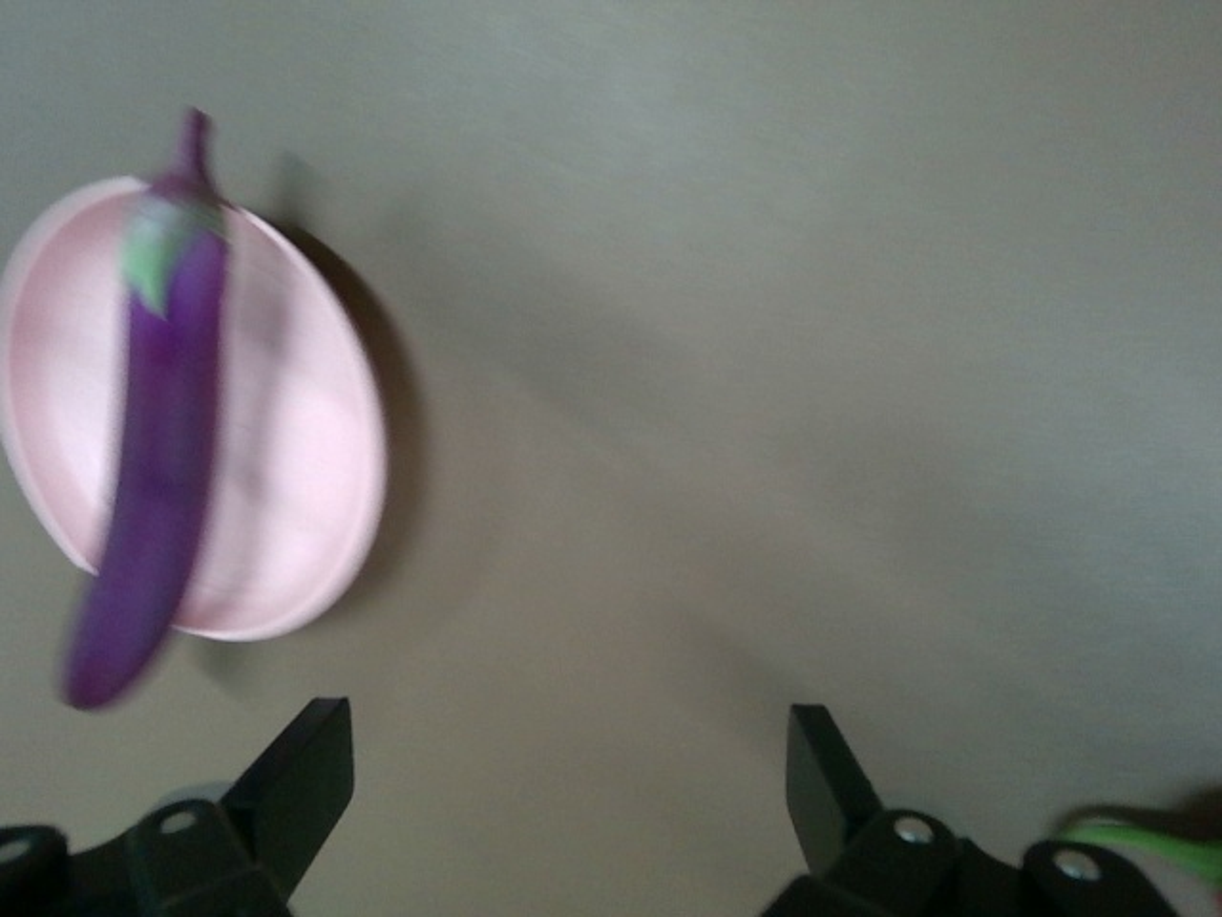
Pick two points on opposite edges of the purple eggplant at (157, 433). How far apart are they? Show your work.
True size ≈ 22.0 cm
Opposite edges: (121, 692), (202, 115)
Apparent size = √((202 − 121)² + (692 − 115)²) = 583 px
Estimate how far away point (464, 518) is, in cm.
31.4
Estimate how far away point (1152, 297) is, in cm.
23.2
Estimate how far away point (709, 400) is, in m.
0.28
